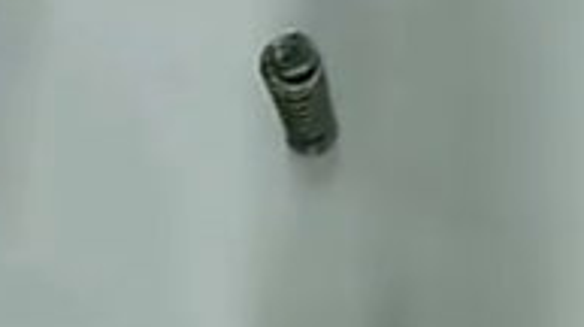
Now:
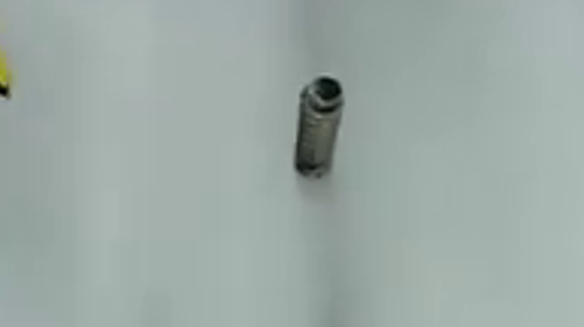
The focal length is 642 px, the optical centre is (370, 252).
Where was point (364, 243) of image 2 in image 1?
[367, 251]
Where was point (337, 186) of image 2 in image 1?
[342, 161]
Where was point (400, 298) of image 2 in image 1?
[406, 326]
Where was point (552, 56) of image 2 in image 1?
out of view
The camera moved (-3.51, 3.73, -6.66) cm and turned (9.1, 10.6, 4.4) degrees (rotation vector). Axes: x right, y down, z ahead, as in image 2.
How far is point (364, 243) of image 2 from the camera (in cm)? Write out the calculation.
Same point in image 1: (367, 251)
Lens distortion: small
With the camera's turn undone = (367, 251) rotated by (-9.1, -10.6, -4.4) degrees = (250, 360)
Shift in y = 360 − 243 = 117 px
Pixels from centre = 360 − 252 = 108 px
Depth = (focal length × move down − pixels from centre × move ahead) / shift = (642 × 3.73 − 108 × (-6.66)) / 117 = (2394.66 − (-719.28)) / 117 = 3113.94 / 117 = 26.6 cm
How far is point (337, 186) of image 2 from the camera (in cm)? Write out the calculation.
Same point in image 1: (342, 161)
Lens distortion: small
With the camera's turn undone = (342, 161) rotated by (-9.1, -10.6, -4.4) degrees = (218, 270)
Shift in x = 218 − 337 = -119 px
Pixels from centre = 218 − 370 = -152 px
Depth = (focal length × move right − pixels from centre × move ahead) / shift = (642 × (-3.51) − (-152) × (-6.66)) / (-119) = (-2253.42 − 1012.32) / (-119) = -3265.74 / (-119) = 27.4 cm
